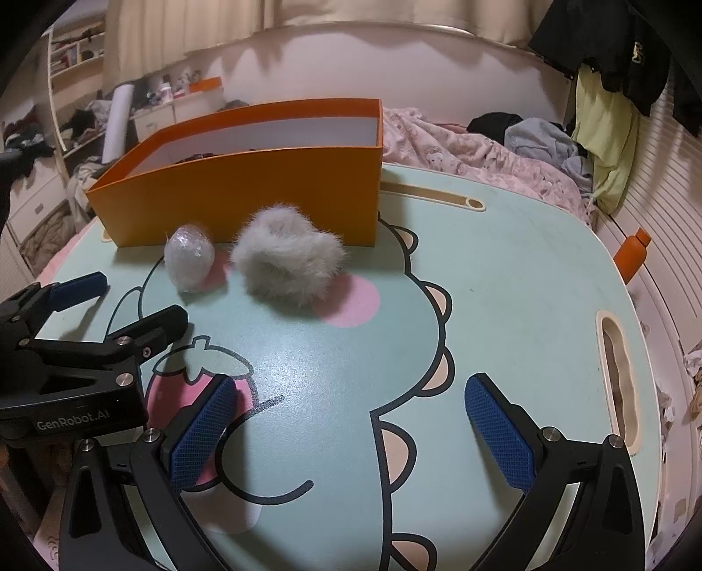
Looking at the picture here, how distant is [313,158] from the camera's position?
0.118m

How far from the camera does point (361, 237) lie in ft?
0.525

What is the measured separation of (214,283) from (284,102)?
17.3cm

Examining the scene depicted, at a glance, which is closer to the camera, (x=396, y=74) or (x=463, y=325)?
(x=463, y=325)

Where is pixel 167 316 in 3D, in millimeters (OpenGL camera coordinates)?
(-91, -9, -112)

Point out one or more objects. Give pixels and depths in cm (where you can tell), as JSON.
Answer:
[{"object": "orange open-topped box", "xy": [246, 193], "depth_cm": 13.5}, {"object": "orange bottle", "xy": [632, 255]}, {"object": "slot handle", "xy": [619, 387]}]

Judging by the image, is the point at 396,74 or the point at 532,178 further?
the point at 396,74

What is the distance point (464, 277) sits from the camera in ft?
0.496

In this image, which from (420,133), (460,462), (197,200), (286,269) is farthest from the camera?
(420,133)

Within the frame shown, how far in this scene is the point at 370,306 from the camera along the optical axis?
0.454ft

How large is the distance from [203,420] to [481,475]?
10.9cm

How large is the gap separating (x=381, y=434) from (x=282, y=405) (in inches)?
1.68

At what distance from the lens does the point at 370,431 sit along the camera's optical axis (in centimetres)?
10.0

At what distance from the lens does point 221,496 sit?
7.8cm

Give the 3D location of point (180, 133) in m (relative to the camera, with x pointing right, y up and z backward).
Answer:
(-0.184, 0.176, -0.206)

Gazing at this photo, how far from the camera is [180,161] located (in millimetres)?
219

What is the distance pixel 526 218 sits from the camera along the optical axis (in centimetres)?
19.6

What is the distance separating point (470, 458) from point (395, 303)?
85mm
